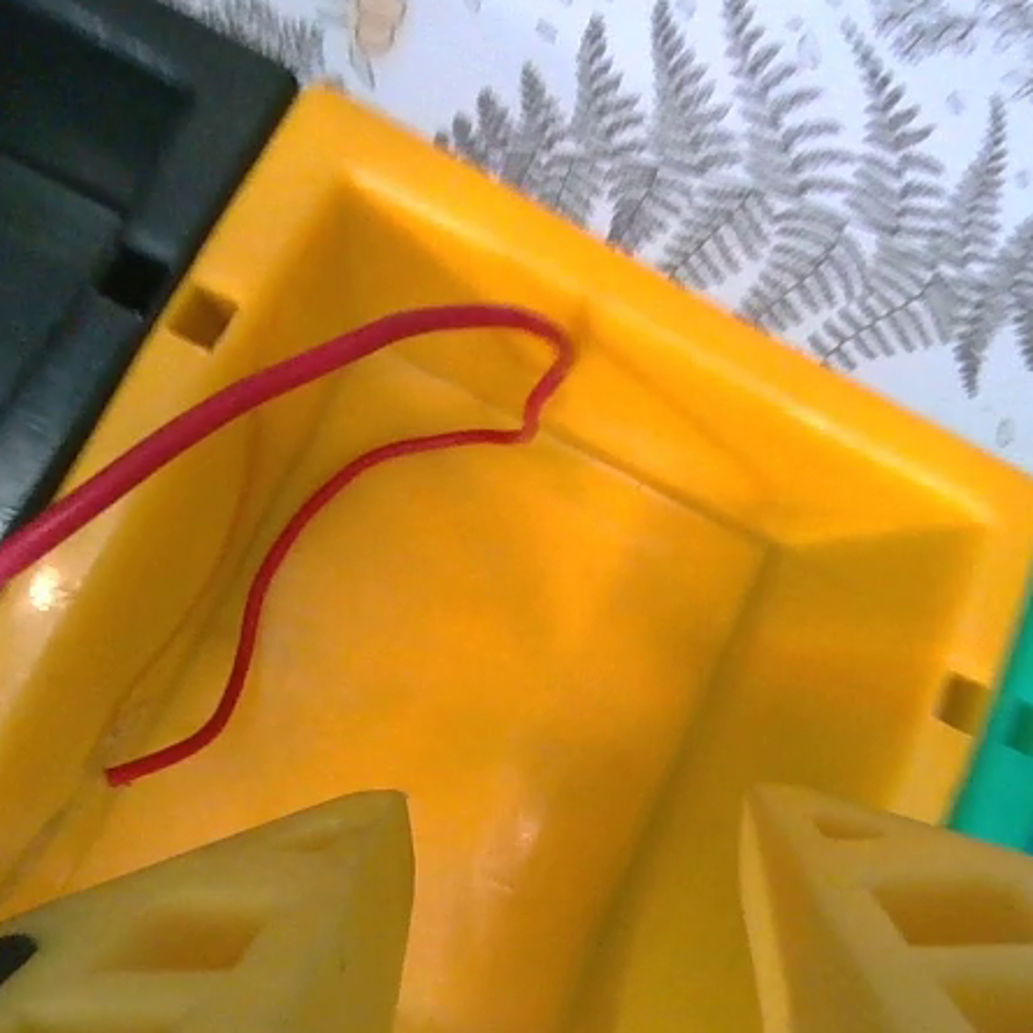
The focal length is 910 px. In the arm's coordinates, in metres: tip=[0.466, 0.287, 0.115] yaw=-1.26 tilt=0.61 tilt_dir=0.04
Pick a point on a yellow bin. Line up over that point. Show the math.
Yellow bin: at (737, 579)
Going straight down, the gripper lands at: (489, 729)
Gap right in the picture ≈ 0.054 m
Gap up in the picture ≈ 0.030 m
Picture right, in the arm's axes = (cos(yaw), sin(yaw)) = (cos(-1.26), sin(-1.26)) = (0.306, -0.952)
Picture up, in the arm's axes = (-sin(yaw), cos(yaw)) = (0.952, 0.306)
Move = gap right × picture right + gap up × picture up = 0.054 × (0.306, -0.952) + 0.030 × (0.952, 0.306) = (0.045, -0.042) m
Goal = tip + move = (0.466, 0.287) + (0.045, -0.042) = (0.511, 0.245) m
Length of the move = √(0.045² + (-0.042)²) = 0.062 m
Lined up before moving (within 0.02 m)? 0.062 ≥ 0.02, so no
